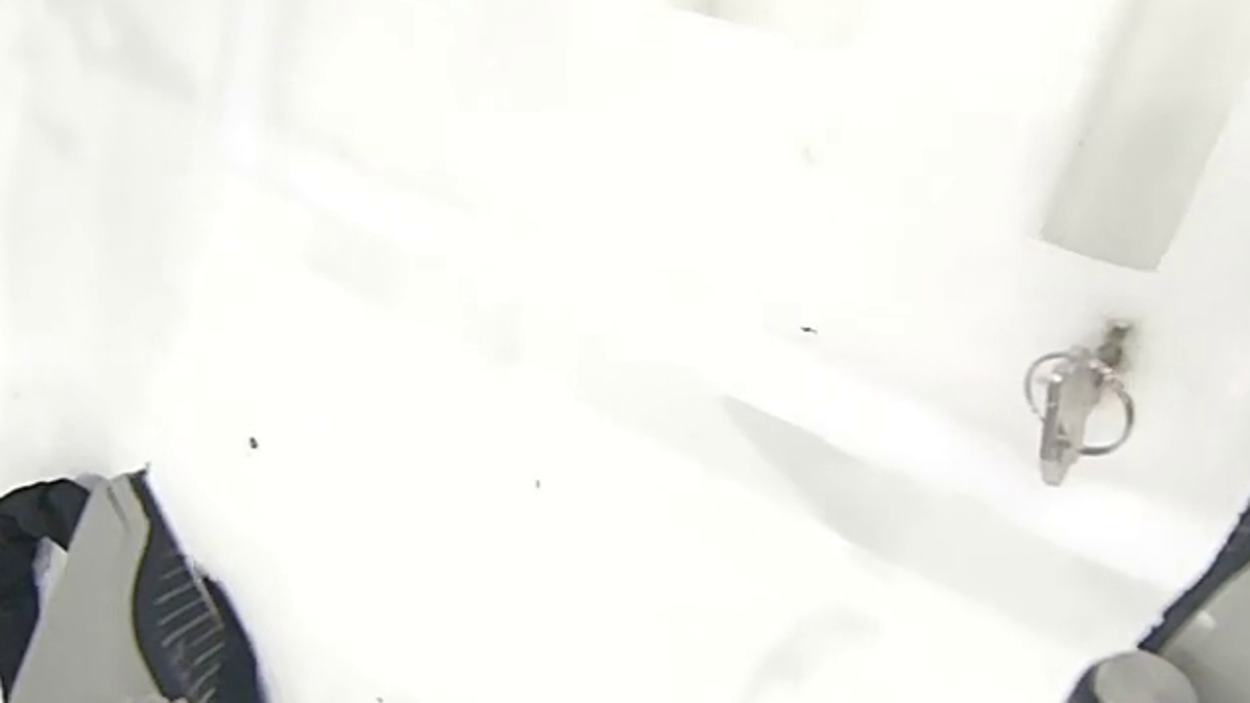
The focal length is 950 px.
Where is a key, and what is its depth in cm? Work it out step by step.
Position in the image: (1075, 395)
Endpoints: (1030, 406), (1132, 403)
Size in the image = √((1132 - 1030)² + (406 - 403)²) = 102 px
True size ≈ 1.8 cm
Depth = focal length · true size / size in the image = 950 · 1.8 / 102 = 16.8 cm
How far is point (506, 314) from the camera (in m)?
0.29
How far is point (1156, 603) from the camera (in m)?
0.21
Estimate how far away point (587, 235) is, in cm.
22.3
